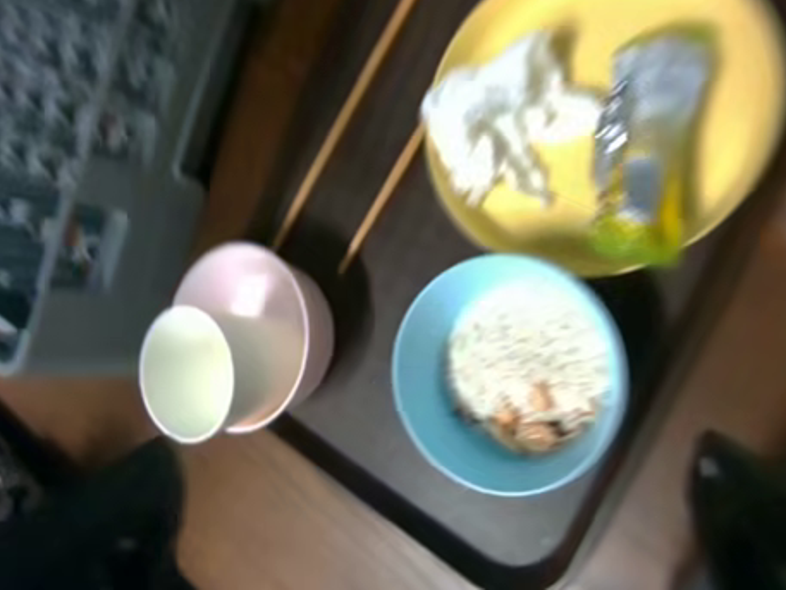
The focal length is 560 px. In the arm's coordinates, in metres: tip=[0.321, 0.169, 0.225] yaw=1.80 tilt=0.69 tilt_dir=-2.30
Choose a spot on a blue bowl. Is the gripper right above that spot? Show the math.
Blue bowl: at (492, 470)
Where the gripper would land: (605, 393)
Offset right in the image: about -0.059 m
Offset up in the image: about -0.044 m
Image right, in the arm's axes = (cos(yaw), sin(yaw)) = (cos(1.80), sin(1.80)) = (-0.227, 0.974)
Image up, in the arm's axes = (-sin(yaw), cos(yaw)) = (-0.974, -0.227)
Move = offset right * image right + offset up * image up = -0.059 * (-0.227, 0.974) + (-0.044) * (-0.974, -0.227) = (0.056, -0.047) m
Goal = tip + move = (0.321, 0.169) + (0.056, -0.047) = (0.377, 0.122) m
Distance to move = sqrt(0.056^2 + (-0.047)^2) = 0.073 m
Lined up (within 0.02 m)? 0.073 >= 0.02, so no
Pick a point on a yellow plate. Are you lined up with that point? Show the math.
Yellow plate: at (595, 6)
Where the gripper would land: (605, 393)
Offset right in the image: about 0.001 m
Offset up in the image: about 0.214 m
Image right, in the arm's axes = (cos(yaw), sin(yaw)) = (cos(1.80), sin(1.80)) = (-0.227, 0.974)
Image up, in the arm's axes = (-sin(yaw), cos(yaw)) = (-0.974, -0.227)
Move = offset right * image right + offset up * image up = 0.001 * (-0.227, 0.974) + 0.214 * (-0.974, -0.227) = (-0.209, -0.048) m
Goal = tip + move = (0.321, 0.169) + (-0.209, -0.048) = (0.112, 0.121) m
Distance to move = sqrt((-0.209)^2 + (-0.048)^2) = 0.214 m
Lined up (within 0.02 m)? 0.214 >= 0.02, so no
